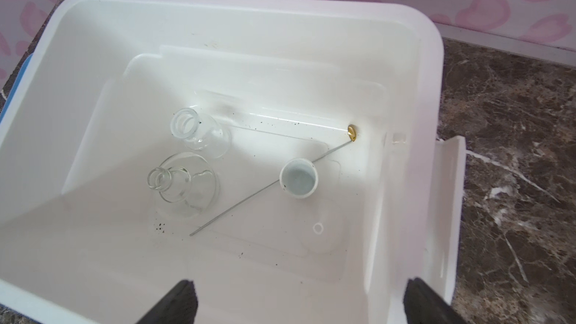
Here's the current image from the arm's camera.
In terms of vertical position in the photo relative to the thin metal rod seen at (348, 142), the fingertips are further down.
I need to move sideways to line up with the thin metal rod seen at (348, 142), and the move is 69mm to the right.
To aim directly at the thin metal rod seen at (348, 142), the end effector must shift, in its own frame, down.
